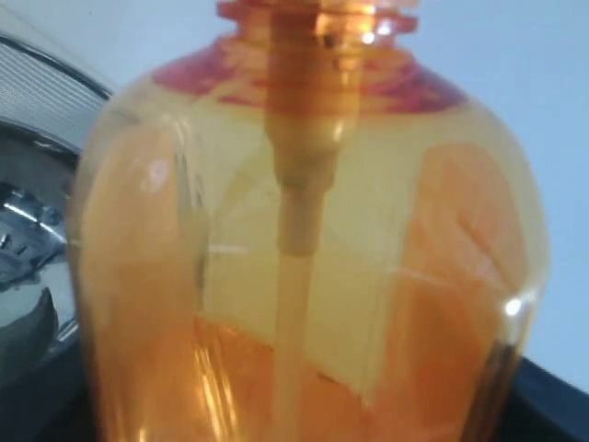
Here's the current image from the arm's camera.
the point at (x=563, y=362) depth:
51.2cm
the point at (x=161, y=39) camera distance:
43.6cm
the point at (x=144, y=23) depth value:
43.1cm
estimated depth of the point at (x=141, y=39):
43.9cm
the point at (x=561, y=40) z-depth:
37.3cm
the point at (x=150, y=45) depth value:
44.0cm
